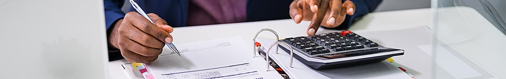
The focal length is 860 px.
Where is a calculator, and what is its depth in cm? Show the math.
Position in the image: (338, 50)
Edge pixels: (280, 47), (403, 52)
Size in the image = sqrt((403 - 280)^2 + (52 - 47)^2) = 123 px
True size: about 17.5 cm
Distance from the camera = focal length * true size / size in the image = 860 * 17.5 / 123 = 122.4 cm
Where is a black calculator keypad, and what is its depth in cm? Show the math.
Position in the image: (331, 43)
Edge pixels: (284, 41), (376, 43)
Size in the image = sqrt((376 - 284)^2 + (43 - 41)^2) = 92 px
True size: about 13.4 cm
Distance from the camera = focal length * true size / size in the image = 860 * 13.4 / 92 = 125.3 cm
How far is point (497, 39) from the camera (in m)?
0.961
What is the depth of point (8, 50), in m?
0.871
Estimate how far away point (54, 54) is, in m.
0.883
